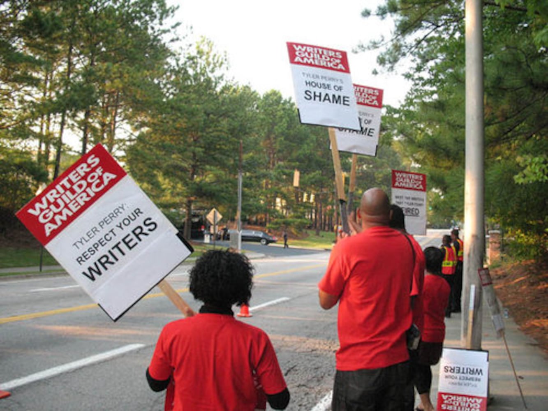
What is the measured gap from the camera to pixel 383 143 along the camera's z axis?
14.9 metres

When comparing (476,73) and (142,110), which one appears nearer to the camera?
(476,73)

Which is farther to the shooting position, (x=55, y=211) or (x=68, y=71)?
(x=68, y=71)

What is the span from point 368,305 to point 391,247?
0.37m

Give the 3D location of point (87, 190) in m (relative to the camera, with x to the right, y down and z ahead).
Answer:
(-1.12, -0.09, 3.18)

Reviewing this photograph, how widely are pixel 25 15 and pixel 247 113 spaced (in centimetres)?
2725

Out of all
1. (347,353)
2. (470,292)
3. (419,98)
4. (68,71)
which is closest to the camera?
(347,353)

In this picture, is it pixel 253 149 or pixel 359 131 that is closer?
pixel 359 131

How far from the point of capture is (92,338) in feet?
26.4

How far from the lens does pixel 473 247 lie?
5.34 metres

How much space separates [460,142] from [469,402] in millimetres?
4817

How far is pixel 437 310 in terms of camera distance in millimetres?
4852

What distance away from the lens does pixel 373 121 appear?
6.16 metres

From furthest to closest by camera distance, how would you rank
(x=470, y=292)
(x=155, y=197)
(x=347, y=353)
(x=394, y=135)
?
(x=155, y=197) > (x=394, y=135) > (x=470, y=292) > (x=347, y=353)

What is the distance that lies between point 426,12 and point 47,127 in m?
23.6

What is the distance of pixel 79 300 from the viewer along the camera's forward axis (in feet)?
40.2

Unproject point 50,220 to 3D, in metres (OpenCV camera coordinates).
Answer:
(-1.31, 0.09, 3.10)

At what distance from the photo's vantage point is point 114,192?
3221 millimetres

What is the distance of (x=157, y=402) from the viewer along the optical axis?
5.32 meters

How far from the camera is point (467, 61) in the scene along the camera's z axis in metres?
5.55

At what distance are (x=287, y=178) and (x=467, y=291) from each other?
59397 mm

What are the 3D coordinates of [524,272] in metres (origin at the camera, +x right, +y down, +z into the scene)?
(8.15, 2.19, 17.20)

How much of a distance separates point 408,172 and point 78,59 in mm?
23525
